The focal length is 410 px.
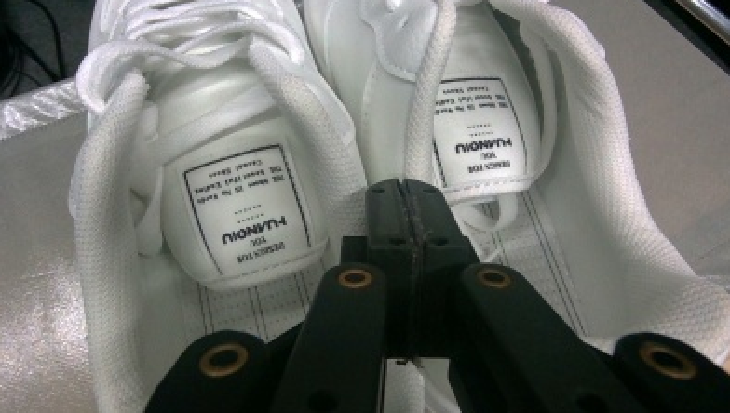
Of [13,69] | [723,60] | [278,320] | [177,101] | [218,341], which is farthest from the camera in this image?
[13,69]

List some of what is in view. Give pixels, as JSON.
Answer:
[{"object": "white sneakers", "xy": [341, 118]}]

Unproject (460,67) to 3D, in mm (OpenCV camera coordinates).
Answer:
(37, -53, 154)

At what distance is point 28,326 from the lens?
0.180m

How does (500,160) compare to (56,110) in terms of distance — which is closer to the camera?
(500,160)

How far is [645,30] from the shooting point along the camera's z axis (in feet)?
0.856

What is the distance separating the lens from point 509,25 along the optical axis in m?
0.157

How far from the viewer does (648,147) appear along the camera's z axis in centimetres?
22.8

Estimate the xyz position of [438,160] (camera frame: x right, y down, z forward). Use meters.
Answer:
(0.027, -0.017, 0.146)

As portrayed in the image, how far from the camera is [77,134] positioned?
213mm

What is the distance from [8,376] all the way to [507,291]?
21.3 cm

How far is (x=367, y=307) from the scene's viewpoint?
0.065 m

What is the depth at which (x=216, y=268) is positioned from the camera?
0.140 metres

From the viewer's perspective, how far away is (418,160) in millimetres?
114

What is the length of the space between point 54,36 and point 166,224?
1303 millimetres

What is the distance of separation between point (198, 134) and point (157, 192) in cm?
2.4

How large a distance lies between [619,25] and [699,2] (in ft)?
0.182

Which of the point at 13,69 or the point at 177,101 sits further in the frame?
the point at 13,69
